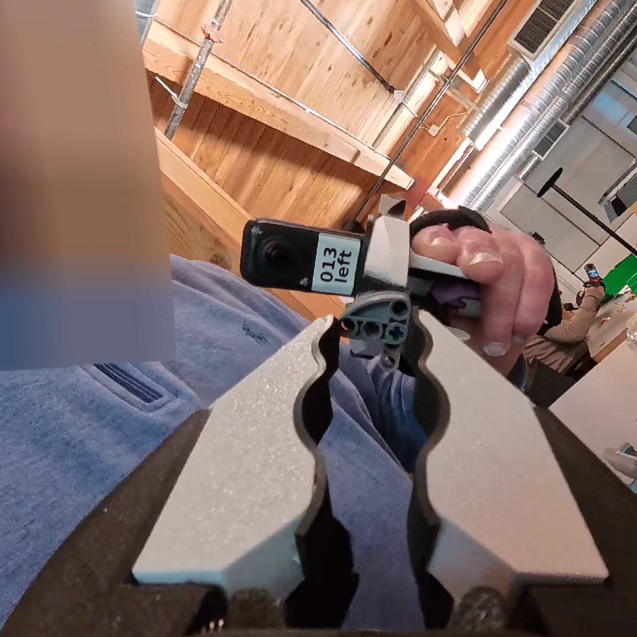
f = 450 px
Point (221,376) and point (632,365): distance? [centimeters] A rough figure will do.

53

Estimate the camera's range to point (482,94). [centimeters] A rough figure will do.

450

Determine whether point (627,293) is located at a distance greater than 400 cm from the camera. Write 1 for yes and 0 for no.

0

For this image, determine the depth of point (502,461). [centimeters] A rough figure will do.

8

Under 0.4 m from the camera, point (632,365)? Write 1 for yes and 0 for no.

0

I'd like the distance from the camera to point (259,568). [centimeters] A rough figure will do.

6

